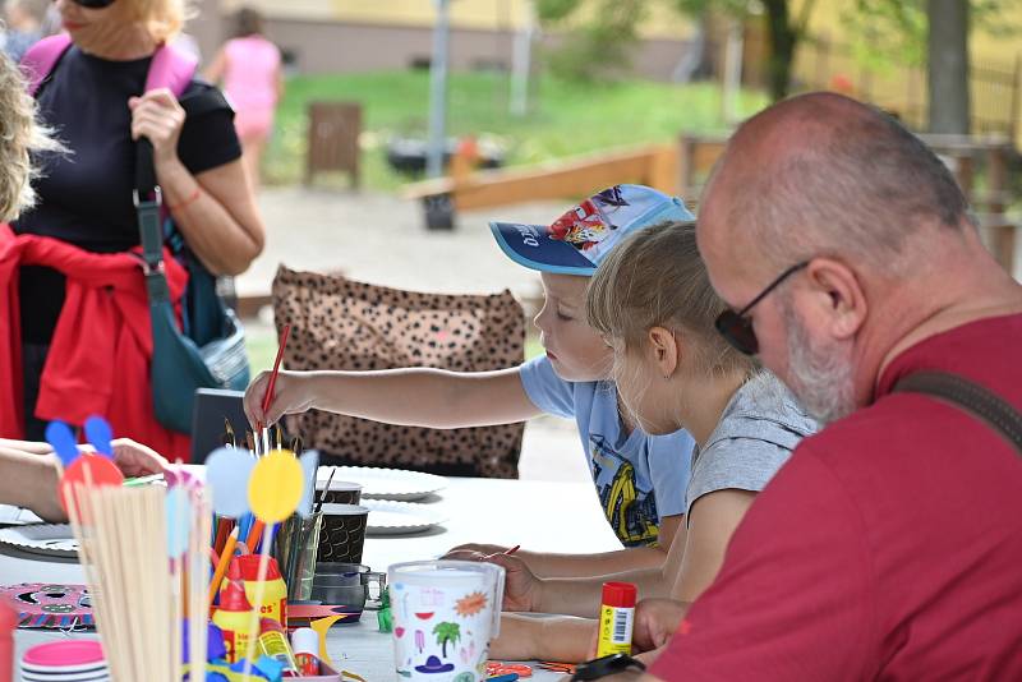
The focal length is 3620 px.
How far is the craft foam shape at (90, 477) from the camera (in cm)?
265.0
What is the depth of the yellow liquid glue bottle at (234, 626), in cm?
283.3
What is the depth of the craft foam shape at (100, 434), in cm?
272.2
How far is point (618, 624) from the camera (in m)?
2.952
